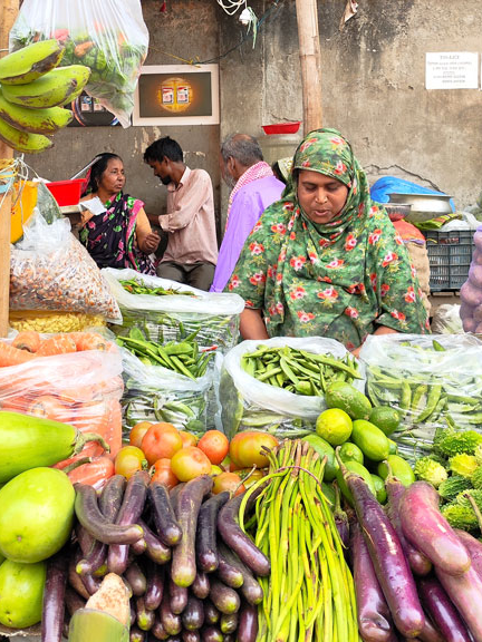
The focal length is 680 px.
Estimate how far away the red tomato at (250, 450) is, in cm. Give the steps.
Opposite edges: (229, 445), (278, 445)
Physical size ≈ 15.7 cm
Apparent size = 278 - 229 = 49 px
Distance = focal length × physical size / apparent size = 680 × 15.7 / 49 = 217.9 cm
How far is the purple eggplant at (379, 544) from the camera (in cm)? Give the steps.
Opposite edges: (356, 474), (416, 637)
Physical size ≈ 38.8 cm
Apparent size = √((416 - 356)² + (637 - 474)²) = 174 px
Distance = focal length × physical size / apparent size = 680 × 38.8 / 174 = 151.6 cm
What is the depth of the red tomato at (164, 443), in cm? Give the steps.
Opposite edges: (146, 459), (177, 429)
Physical size ≈ 14.1 cm
Apparent size = √((177 - 146)² + (459 - 429)²) = 43 px
Distance = focal length × physical size / apparent size = 680 × 14.1 / 43 = 223.0 cm
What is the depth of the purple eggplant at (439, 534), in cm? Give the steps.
Opposite edges: (412, 483), (459, 575)
Physical size ≈ 23.1 cm
Apparent size = √((459 - 412)² + (575 - 483)²) = 103 px
Distance = focal length × physical size / apparent size = 680 × 23.1 / 103 = 152.5 cm
